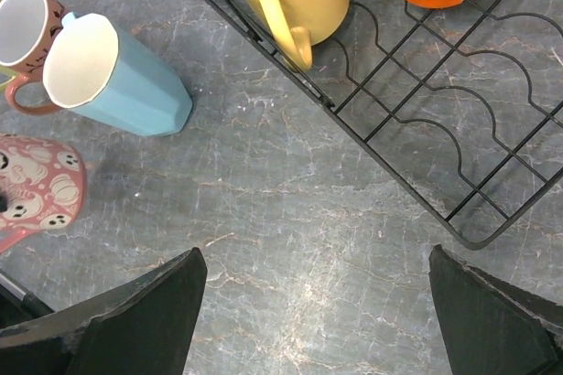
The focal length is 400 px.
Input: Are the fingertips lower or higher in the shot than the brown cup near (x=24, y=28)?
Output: lower
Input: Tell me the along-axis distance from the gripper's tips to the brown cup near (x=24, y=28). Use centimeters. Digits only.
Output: 29.6
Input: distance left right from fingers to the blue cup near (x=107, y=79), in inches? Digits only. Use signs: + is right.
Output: -6.5
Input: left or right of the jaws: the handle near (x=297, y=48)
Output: left
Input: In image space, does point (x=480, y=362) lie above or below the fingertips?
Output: below
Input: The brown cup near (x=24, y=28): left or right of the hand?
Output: left
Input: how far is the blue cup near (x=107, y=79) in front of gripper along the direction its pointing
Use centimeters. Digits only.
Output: 19.5
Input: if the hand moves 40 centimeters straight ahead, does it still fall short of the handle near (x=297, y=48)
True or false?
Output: false
